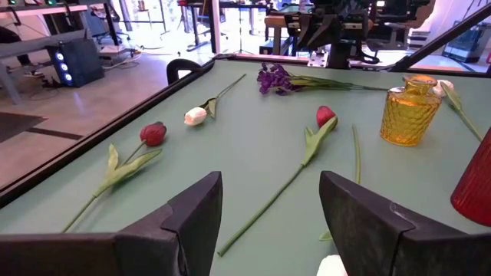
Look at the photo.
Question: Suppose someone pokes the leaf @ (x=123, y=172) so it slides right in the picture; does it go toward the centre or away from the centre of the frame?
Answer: Toward the centre.

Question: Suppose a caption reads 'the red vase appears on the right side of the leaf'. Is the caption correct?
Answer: Yes.

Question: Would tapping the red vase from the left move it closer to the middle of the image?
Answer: No.

